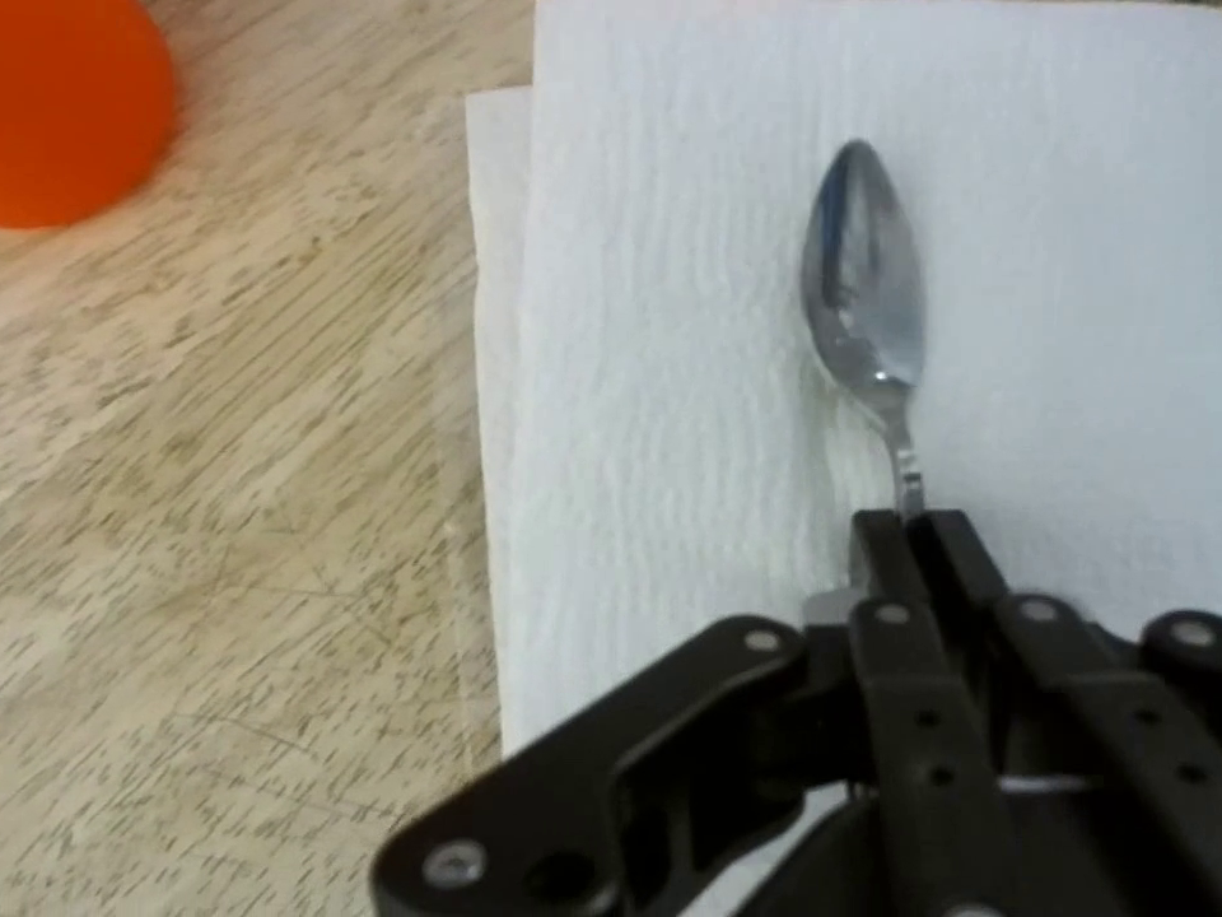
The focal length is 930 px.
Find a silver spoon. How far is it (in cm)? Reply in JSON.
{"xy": [858, 271], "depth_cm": 17.2}
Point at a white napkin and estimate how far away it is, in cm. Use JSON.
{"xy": [1062, 119], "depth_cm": 18.8}
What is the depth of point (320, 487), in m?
0.19
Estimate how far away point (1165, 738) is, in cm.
9.4
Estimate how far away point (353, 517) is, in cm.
18.6
